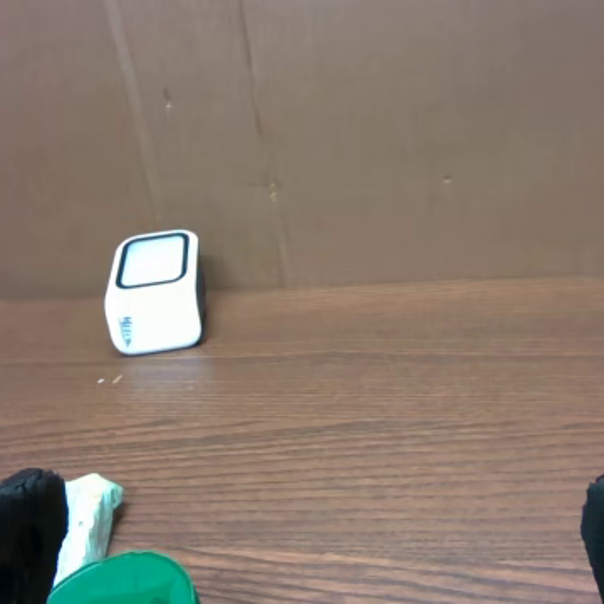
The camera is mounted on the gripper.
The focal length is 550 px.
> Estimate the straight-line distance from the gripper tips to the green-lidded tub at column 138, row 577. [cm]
14.8
